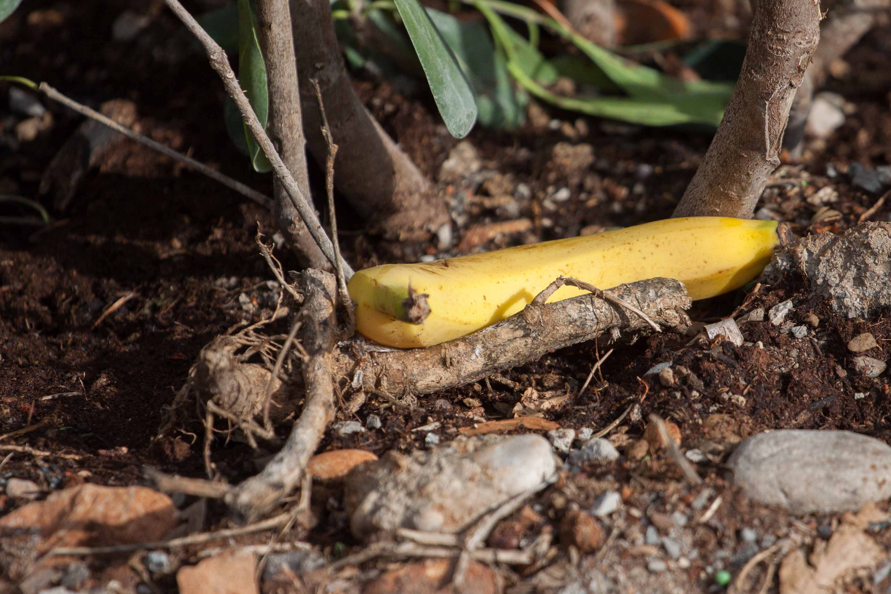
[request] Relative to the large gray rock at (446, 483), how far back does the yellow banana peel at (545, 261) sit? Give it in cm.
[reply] 8.5 centimeters
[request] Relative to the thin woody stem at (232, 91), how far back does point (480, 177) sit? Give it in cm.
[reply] 19.0 centimeters
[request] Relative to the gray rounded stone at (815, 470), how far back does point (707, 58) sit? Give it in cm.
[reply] 25.6 centimeters
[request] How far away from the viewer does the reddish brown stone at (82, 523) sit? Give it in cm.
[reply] 42.1 centimeters
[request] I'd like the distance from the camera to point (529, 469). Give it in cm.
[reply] 43.3 centimeters
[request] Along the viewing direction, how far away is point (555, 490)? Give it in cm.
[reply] 43.8 centimeters
